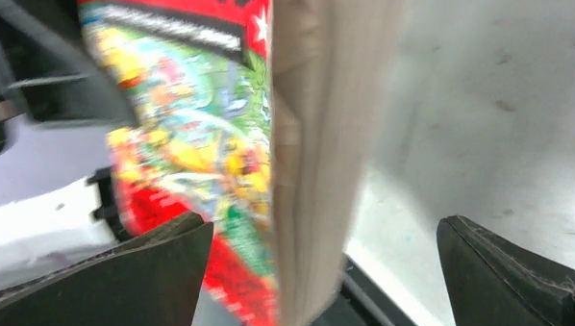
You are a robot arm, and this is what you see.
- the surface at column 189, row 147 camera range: 17.8 centimetres
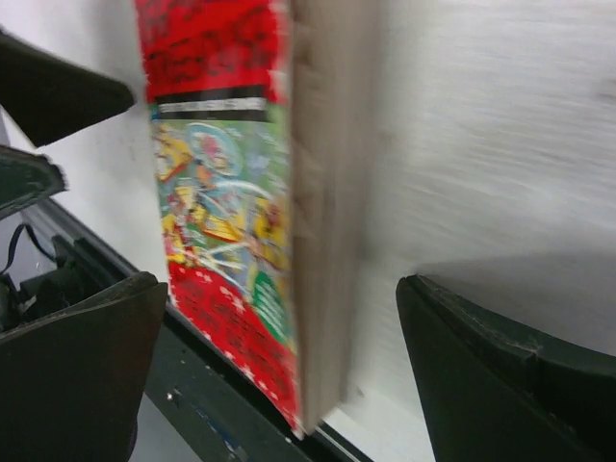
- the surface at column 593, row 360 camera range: 7.7 centimetres
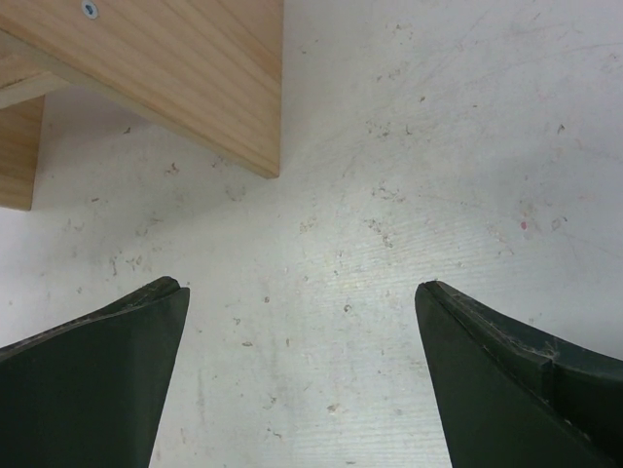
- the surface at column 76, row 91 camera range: 56.3 centimetres
